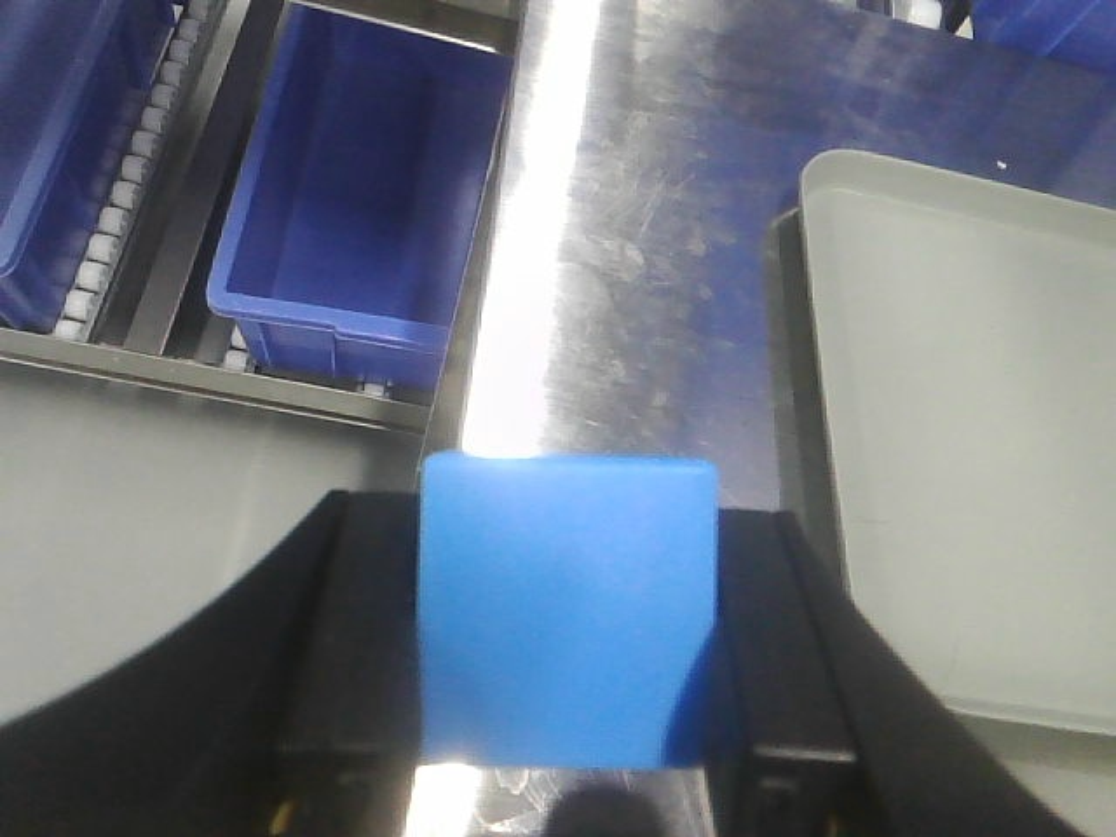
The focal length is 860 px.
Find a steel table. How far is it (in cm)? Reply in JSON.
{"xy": [647, 192], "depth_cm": 37.8}
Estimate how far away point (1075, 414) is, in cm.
36.1
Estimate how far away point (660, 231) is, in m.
0.368
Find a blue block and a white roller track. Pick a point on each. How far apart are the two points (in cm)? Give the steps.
Blue block: pixel (569, 611), depth: about 9.7 cm
White roller track: pixel (121, 211), depth: about 95.6 cm
Gap in the image plane: about 51.3 cm
Depth gap = 95.6 - 9.7 = 85.9 cm
Total distance = sqrt(gap in the image plane^2 + depth gap^2) = sqrt(51.3^2 + 85.9^2) = 100.1 cm
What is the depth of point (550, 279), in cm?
34.2
